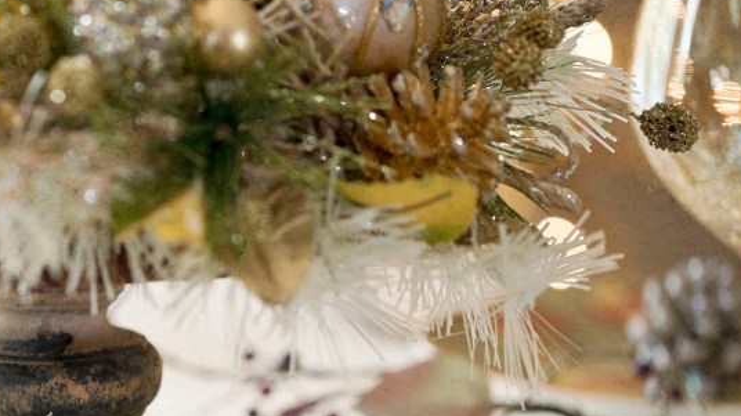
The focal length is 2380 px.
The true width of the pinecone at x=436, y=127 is 1.6 inches.
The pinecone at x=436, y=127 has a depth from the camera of 27.3 inches.
